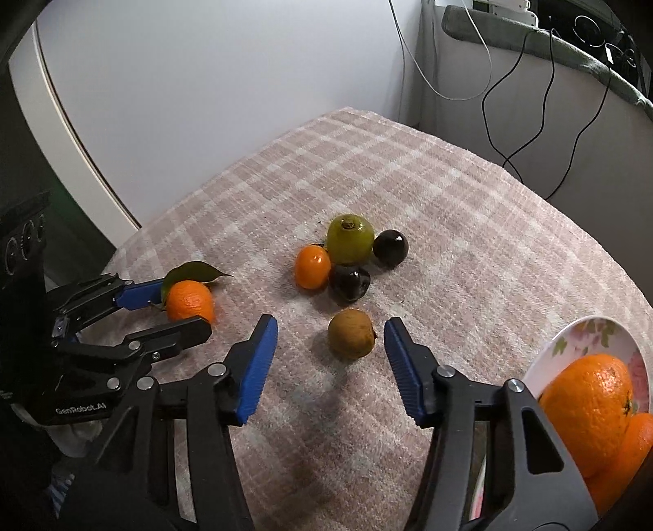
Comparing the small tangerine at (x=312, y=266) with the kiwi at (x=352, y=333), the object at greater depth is the small tangerine.
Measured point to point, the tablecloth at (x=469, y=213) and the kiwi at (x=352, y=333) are fifteen centimetres apart.
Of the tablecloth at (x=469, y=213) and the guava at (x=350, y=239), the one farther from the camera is the tablecloth.
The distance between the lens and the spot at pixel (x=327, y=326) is fifteen centimetres.
